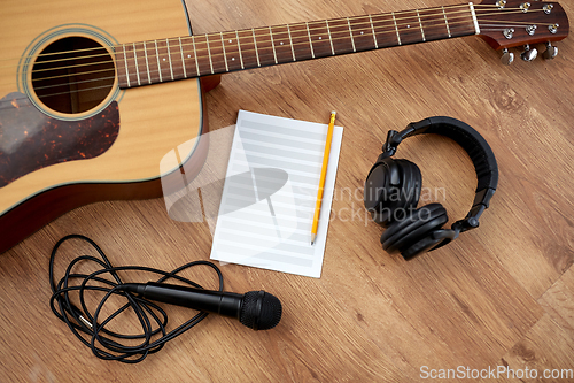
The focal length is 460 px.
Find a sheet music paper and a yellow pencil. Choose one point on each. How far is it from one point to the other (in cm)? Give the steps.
Sheet music paper: pixel (276, 194), depth: about 65.0 cm
Yellow pencil: pixel (323, 176), depth: about 64.2 cm
Difference across the image: about 7.1 cm
Depth difference = 65.0 - 64.2 = 0.8 cm
Straight-line distance = sqrt(difference across the image^2 + depth difference^2) = sqrt(7.1^2 + 0.8^2) = 7.1 cm
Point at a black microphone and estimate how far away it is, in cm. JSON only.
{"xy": [216, 303], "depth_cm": 58.3}
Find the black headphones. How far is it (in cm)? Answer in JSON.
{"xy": [406, 188], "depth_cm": 54.2}
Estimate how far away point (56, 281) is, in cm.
63.6
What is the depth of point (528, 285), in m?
0.636
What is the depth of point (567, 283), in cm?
63.8
